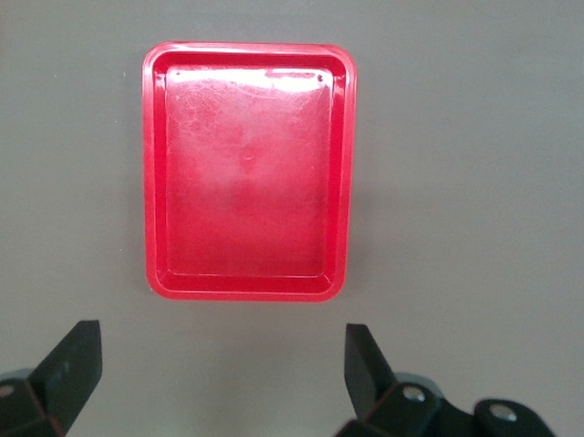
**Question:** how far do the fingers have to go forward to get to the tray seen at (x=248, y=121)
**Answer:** 39.8 cm.

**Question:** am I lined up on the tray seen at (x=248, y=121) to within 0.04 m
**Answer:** Nope.

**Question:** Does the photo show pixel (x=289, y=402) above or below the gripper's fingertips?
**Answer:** Below.

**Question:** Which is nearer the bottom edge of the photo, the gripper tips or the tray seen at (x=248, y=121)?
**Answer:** The gripper tips.

